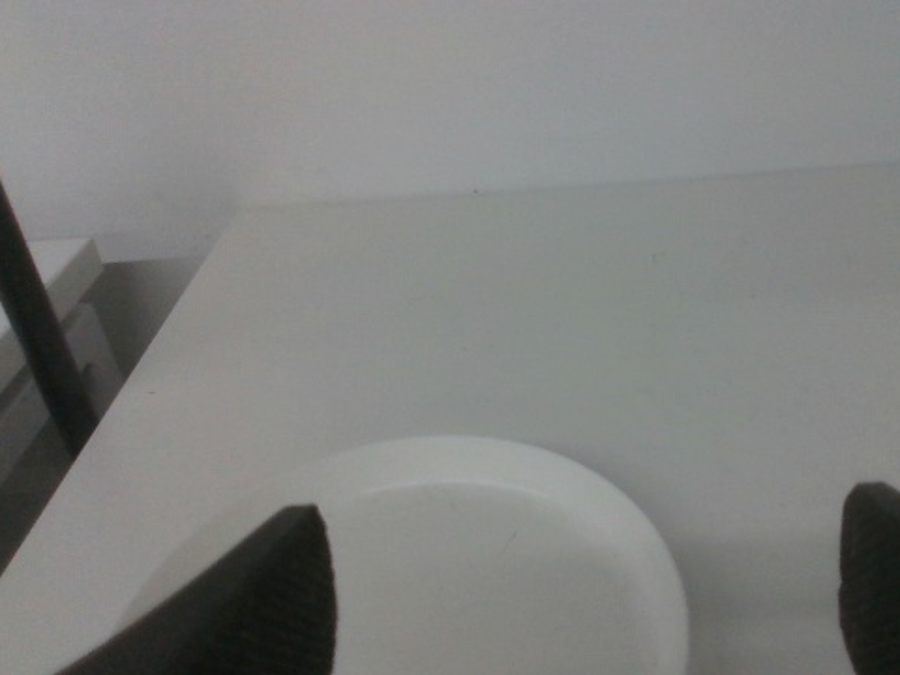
Versus the dark pole located at <25, 280>, is the white bowl located at <465, 563> further right or further left in the image? Right
Toward the white bowl located at <465, 563>, does the dark pole located at <25, 280> need to move up or down in the image? Down
Does a 300 millimeters forward stroke of the gripper leave the fingertips short of the white bowl located at <465, 563>? Write 1 for yes and 0 for no. 0
